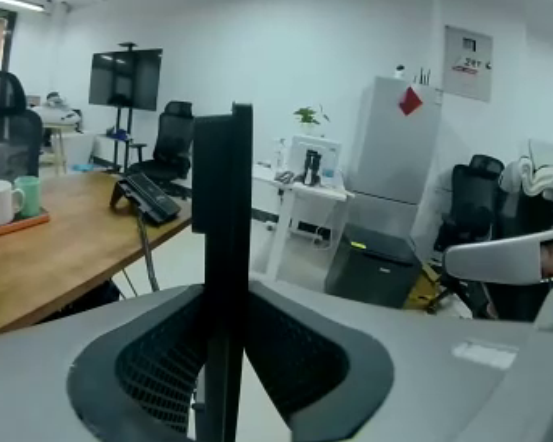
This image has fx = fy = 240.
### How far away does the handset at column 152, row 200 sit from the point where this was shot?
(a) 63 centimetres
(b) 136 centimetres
(a) 63 centimetres

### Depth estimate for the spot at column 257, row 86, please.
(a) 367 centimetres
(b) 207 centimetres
(b) 207 centimetres

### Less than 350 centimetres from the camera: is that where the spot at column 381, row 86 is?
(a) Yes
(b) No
(a) Yes

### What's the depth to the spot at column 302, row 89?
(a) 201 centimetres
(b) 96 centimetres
(a) 201 centimetres

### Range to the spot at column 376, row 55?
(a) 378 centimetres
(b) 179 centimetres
(b) 179 centimetres

